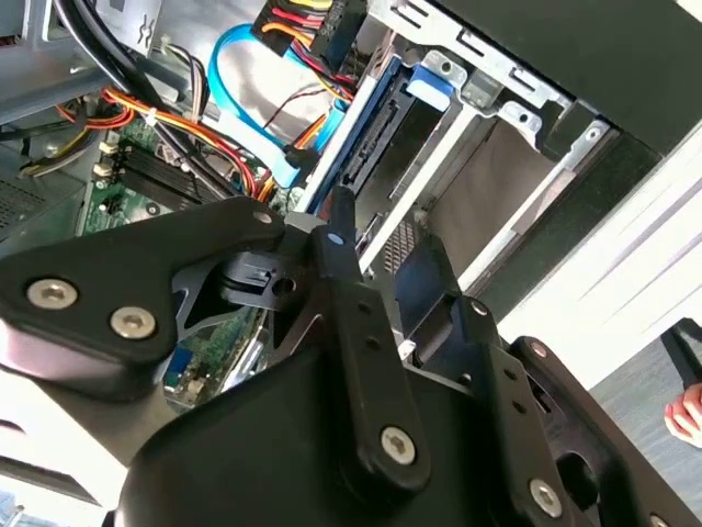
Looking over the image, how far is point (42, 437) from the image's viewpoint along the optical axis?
0.064 meters

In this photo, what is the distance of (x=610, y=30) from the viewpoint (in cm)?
13.6

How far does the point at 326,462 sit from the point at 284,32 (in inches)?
5.83

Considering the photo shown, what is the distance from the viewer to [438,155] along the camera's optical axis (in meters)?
0.181

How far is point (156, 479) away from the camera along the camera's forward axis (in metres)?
0.052

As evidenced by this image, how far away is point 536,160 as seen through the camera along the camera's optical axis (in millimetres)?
205

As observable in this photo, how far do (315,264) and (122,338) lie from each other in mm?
49

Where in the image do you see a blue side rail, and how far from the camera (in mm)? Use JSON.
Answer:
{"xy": [361, 124], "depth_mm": 184}

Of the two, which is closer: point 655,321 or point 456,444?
point 456,444

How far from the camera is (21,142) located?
1.143 ft

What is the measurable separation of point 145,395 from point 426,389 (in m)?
0.051

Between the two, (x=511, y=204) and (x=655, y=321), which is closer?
(x=511, y=204)

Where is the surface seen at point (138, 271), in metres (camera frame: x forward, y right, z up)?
(0.075, -0.037, -0.002)

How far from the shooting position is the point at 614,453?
88 millimetres

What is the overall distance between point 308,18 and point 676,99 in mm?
126

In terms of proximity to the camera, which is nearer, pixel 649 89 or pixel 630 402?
pixel 649 89

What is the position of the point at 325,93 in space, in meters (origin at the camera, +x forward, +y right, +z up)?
(0.322, -0.018, 0.124)

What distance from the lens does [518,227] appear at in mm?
181
